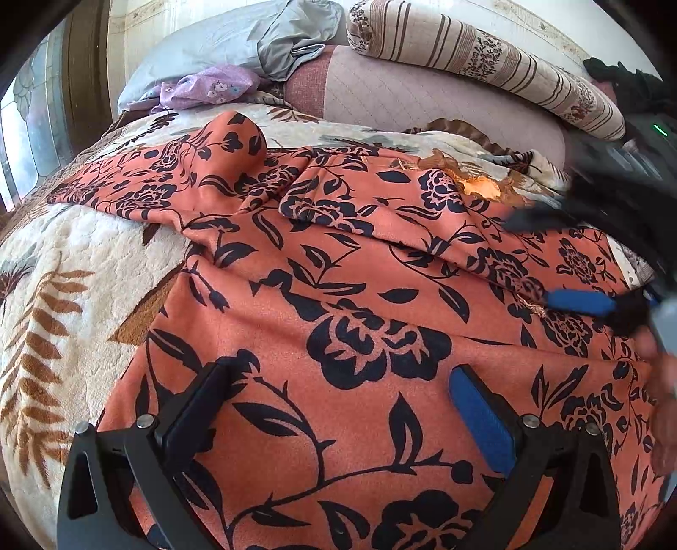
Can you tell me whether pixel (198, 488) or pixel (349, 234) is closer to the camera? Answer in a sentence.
Of pixel (198, 488) and pixel (349, 234), nearest the camera position is pixel (198, 488).
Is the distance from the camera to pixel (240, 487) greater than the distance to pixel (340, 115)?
no
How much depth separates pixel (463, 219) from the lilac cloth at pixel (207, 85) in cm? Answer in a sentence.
The front-to-back separation from pixel (463, 219) back to the lilac cloth at pixel (207, 85) is 15.9 centimetres.
